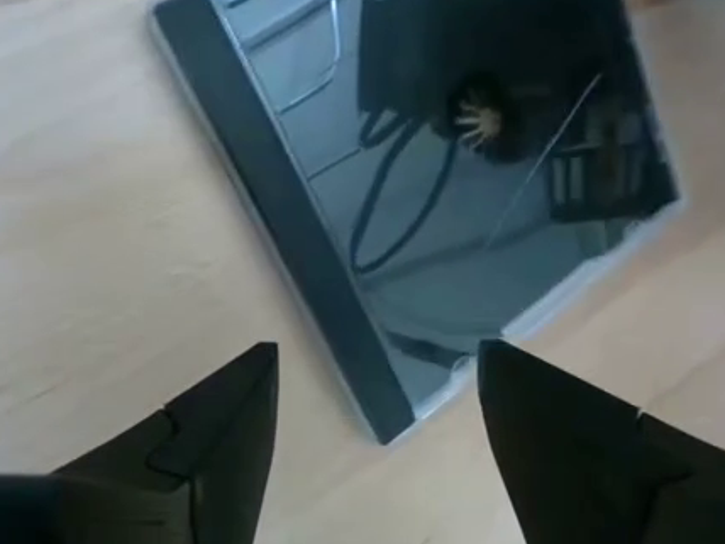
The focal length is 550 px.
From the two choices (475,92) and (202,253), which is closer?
(202,253)

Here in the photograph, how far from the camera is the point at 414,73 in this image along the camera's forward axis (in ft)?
0.54

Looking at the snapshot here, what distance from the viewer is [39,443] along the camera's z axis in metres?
0.12

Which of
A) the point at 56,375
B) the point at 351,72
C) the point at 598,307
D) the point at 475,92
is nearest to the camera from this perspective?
the point at 56,375

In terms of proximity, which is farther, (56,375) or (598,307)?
(598,307)

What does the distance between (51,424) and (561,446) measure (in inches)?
4.27

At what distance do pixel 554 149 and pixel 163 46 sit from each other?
132mm

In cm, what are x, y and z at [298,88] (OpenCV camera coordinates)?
(-1.7, -4.9, 14.5)

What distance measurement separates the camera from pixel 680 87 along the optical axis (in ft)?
0.74

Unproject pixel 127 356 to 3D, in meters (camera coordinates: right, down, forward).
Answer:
(-0.057, 0.021, 0.128)

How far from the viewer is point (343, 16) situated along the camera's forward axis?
0.492ft

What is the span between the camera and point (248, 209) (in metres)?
0.14

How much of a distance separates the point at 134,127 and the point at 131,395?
0.07 m

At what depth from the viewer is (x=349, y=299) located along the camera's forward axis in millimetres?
158

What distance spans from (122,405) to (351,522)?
0.256 ft

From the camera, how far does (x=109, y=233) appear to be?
0.12 meters

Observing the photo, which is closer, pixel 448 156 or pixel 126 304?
pixel 126 304

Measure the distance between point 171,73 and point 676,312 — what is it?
21.2cm

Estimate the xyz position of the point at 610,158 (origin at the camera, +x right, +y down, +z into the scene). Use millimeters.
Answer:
(90, -41, 208)

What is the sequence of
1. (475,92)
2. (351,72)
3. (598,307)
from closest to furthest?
(351,72) → (475,92) → (598,307)

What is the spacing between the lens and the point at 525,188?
7.43 inches

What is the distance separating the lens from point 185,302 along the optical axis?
13.4 cm
